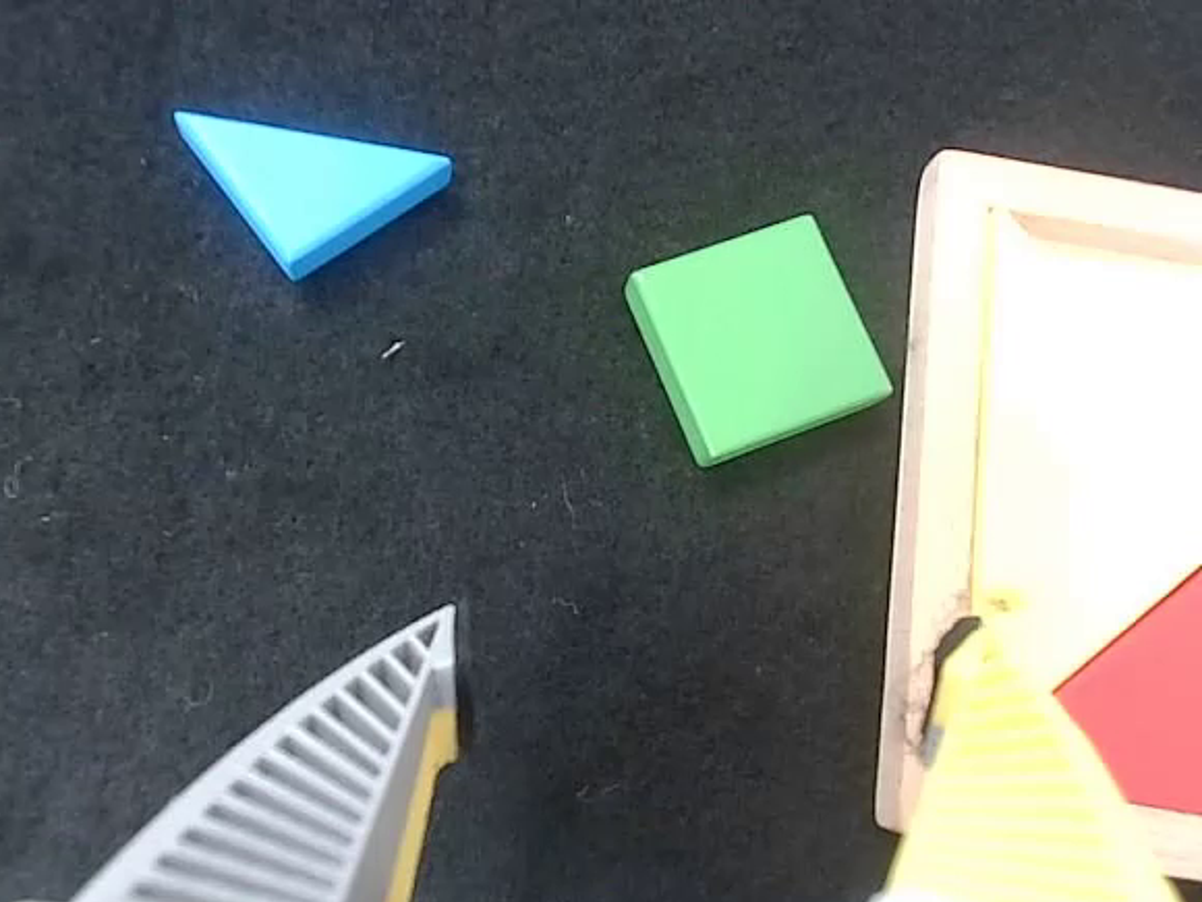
the green square real width = 36 mm
direct distance the light blue triangle near (313,183)–the green square near (763,336) = 81 mm
the light blue triangle range from camera = 162 mm
